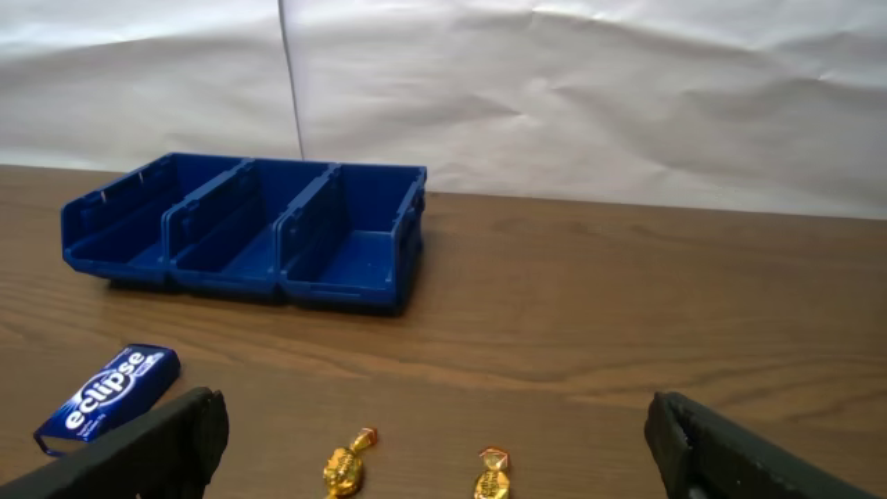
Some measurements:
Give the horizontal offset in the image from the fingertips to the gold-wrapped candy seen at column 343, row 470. 2.3 inches to the left, approximately.
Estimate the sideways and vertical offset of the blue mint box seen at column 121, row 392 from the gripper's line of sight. Move 8.1 inches to the left and 5.5 inches down to align with the blue mint box seen at column 121, row 392.
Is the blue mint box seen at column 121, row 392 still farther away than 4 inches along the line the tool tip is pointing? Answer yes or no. yes
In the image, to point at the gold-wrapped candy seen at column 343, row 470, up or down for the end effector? I'd say down.
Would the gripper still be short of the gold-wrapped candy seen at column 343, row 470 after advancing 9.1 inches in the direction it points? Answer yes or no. no
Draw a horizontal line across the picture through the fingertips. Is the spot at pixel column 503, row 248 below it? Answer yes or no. No.
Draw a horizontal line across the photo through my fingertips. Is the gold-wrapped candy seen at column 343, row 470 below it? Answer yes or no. Yes.
